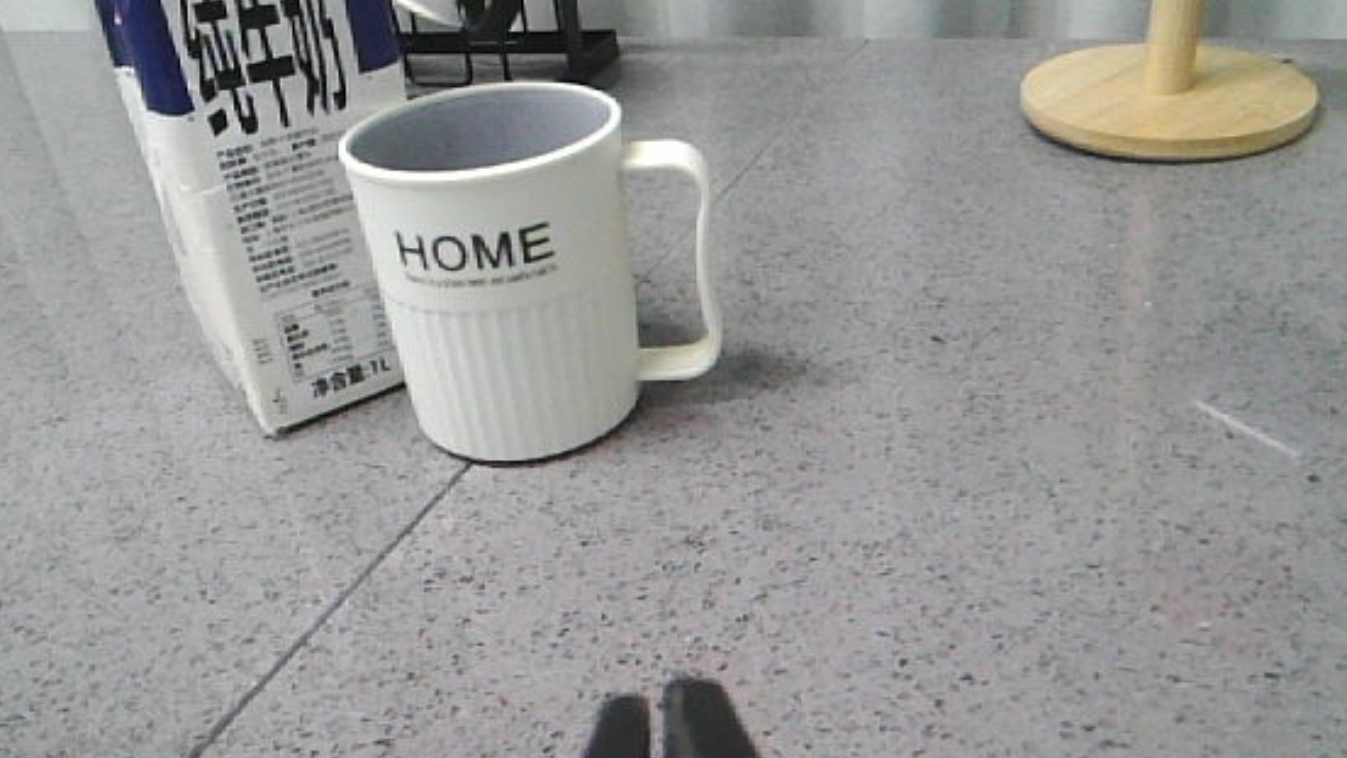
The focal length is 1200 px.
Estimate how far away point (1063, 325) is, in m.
0.415
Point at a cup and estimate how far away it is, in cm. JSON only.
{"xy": [490, 198], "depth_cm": 32.4}
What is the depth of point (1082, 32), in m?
0.698
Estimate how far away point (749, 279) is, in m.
0.470
